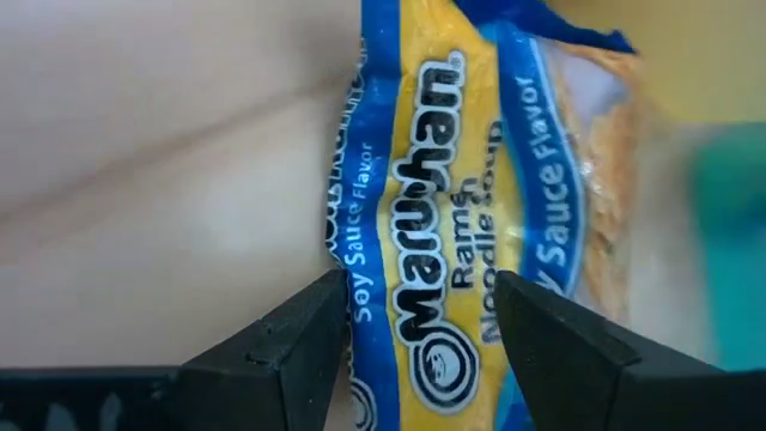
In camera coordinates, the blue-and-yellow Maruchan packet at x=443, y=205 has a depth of ten centimetres.
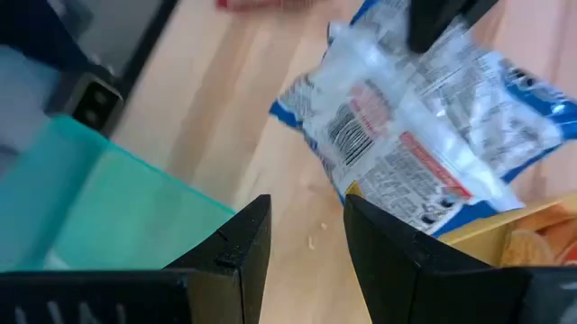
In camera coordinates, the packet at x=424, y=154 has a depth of eleven centimetres.
